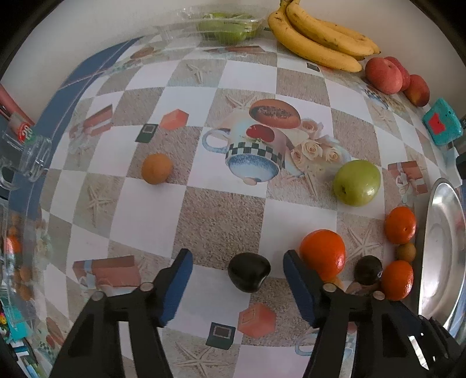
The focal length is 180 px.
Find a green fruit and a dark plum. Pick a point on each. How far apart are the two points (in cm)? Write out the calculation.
Green fruit: pixel (357, 183), depth ~ 11.4 cm
Dark plum: pixel (249, 272), depth ~ 11.1 cm
Offset across the image ~ 10.4 cm
Depth offset = 11.4 - 11.1 = 0.3 cm
Straight-line distance = sqrt(offset across the image**2 + depth offset**2) = sqrt(10.4**2 + 0.3**2) = 10.4 cm
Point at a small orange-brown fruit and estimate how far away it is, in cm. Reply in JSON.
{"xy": [156, 169], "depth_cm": 13.0}
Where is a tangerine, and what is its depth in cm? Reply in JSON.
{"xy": [322, 256], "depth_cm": 10.2}
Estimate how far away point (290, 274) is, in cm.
10.0
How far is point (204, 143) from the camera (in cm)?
15.6
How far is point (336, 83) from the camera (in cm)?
18.1
